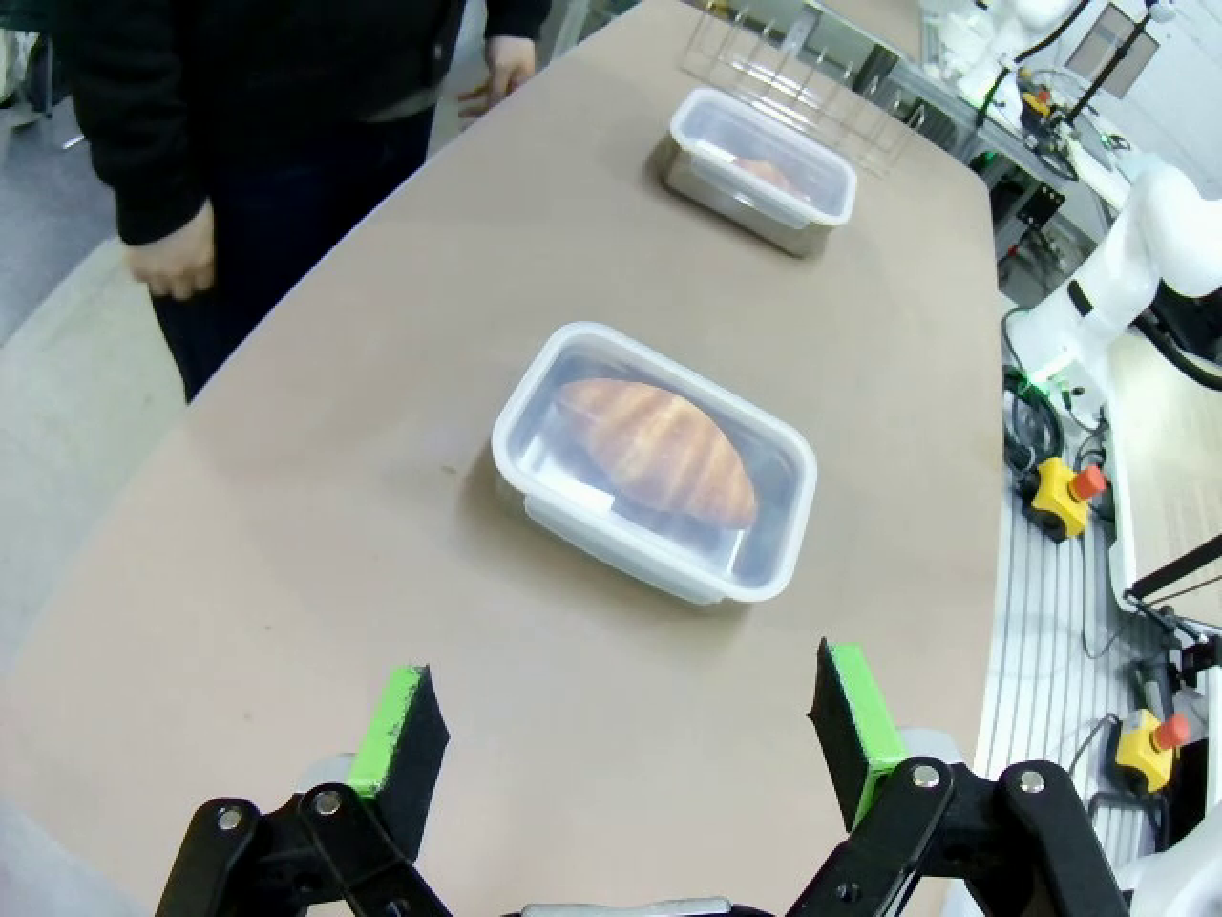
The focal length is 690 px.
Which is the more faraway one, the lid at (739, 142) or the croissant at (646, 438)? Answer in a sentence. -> Of the two, the lid at (739, 142) and the croissant at (646, 438), the farther is the lid.
